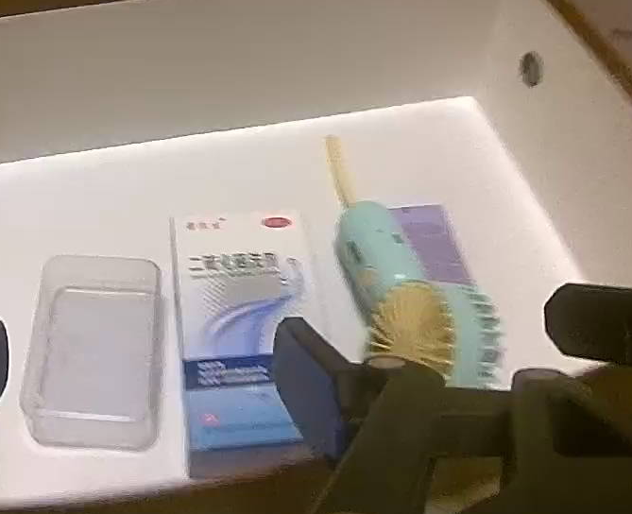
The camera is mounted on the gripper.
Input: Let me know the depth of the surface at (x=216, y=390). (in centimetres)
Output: It's about 28.2 cm away.
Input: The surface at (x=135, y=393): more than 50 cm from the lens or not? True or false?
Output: false
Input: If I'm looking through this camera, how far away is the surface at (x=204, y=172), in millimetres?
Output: About 401 mm from the camera.
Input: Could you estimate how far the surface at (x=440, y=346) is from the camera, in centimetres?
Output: Approximately 28.7 cm.
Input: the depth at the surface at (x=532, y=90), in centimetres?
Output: It's roughly 41.0 cm from the lens.
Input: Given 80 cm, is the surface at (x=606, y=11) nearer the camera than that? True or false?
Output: true
